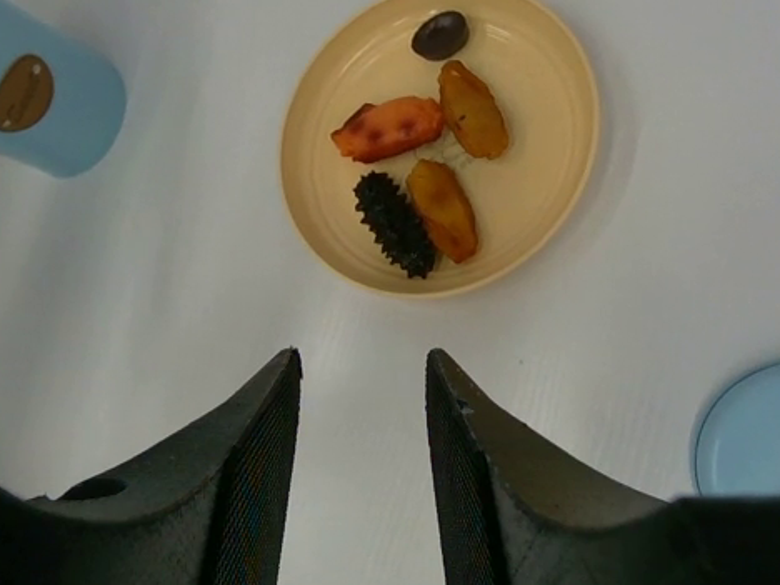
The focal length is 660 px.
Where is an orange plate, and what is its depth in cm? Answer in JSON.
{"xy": [550, 189], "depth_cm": 37.1}
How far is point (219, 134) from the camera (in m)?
0.479
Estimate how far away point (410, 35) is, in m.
0.422
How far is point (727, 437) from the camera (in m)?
0.307
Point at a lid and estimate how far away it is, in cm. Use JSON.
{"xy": [775, 432], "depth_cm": 29.7}
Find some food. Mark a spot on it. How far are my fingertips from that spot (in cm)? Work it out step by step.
Where the fingertips would meet: pixel (358, 357), depth ≈ 14.9 cm
Food: pixel (422, 169), depth ≈ 39.0 cm
Forward = object depth − fingertip depth = 39.0 − 14.9 = 24.1 cm
Right of the fingertips ≈ 3.2 cm
Down from the fingertips ≈ -8.0 cm
Straight-line distance = √(forward² + right² + down²) = √(24.1² + 3.2² + (-8.0)²) = 25.6 cm
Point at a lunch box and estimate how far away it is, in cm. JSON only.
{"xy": [0, 70], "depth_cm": 42.2}
